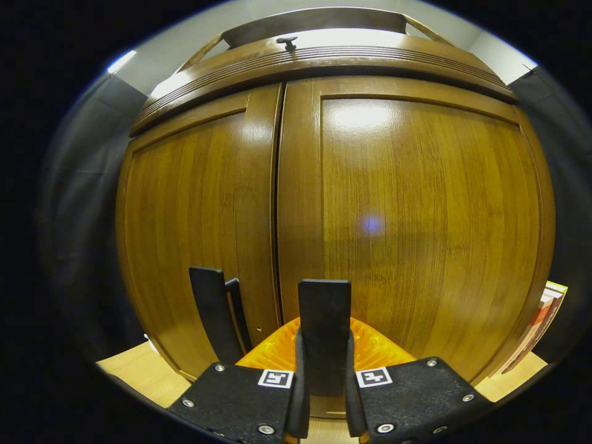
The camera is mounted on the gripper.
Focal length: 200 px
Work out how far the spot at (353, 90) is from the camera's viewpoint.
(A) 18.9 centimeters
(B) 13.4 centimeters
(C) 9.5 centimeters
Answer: (B) 13.4 centimeters
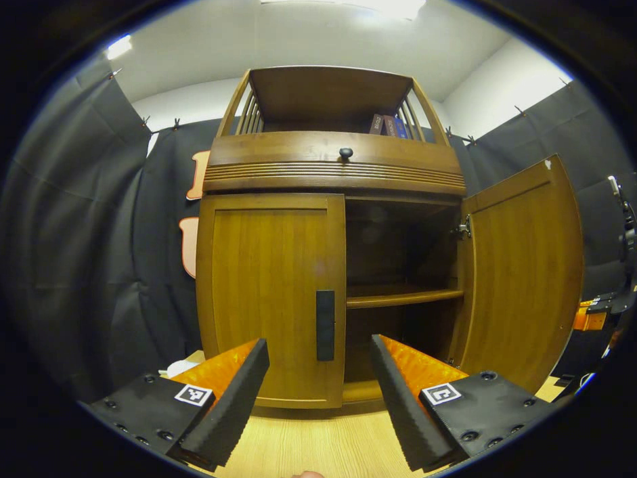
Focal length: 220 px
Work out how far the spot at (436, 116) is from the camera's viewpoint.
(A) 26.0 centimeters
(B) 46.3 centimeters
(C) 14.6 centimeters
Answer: (B) 46.3 centimeters
